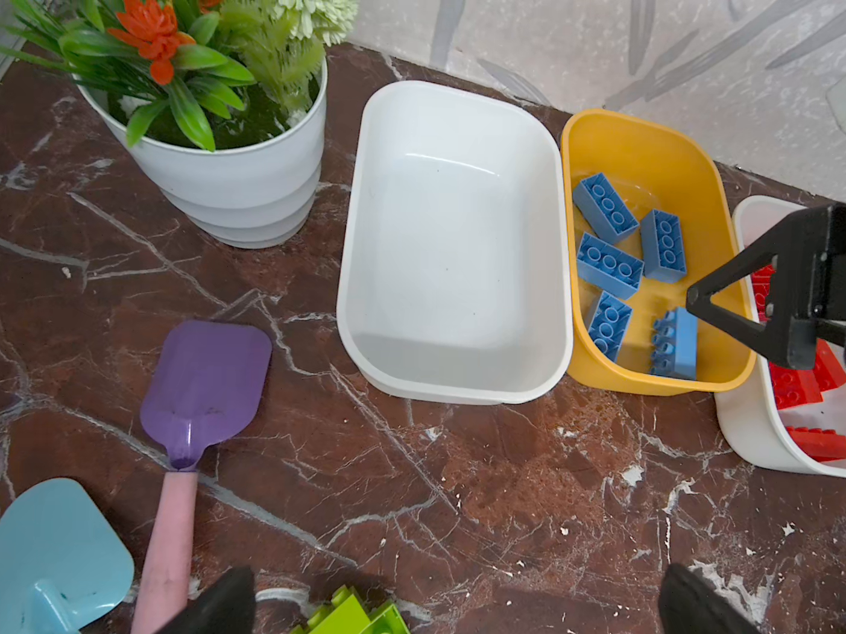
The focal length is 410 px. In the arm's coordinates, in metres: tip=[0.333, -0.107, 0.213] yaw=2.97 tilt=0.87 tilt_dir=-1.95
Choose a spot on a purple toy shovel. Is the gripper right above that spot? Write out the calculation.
Purple toy shovel: pixel (193, 407)
Going straight down, the gripper lands at: (381, 553)
Offset right in the picture ≈ -0.125 m
Offset up in the picture ≈ 0.081 m
Picture right, in the arm's axes = (cos(yaw), sin(yaw)) = (cos(2.97), sin(2.97)) = (-0.985, 0.171)
Picture up, in the arm's axes = (-sin(yaw), cos(yaw)) = (-0.171, -0.985)
Move = offset right × picture right + offset up × picture up = -0.125 × (-0.985, 0.171) + 0.081 × (-0.171, -0.985) = (0.109, -0.101) m
Goal = tip + move = (0.333, -0.107) + (0.109, -0.101) = (0.442, -0.208) m
Length of the move = √(0.109² + (-0.101)²) = 0.149 m
Lined up (within 0.02 m)? 0.149 ≥ 0.02, so no
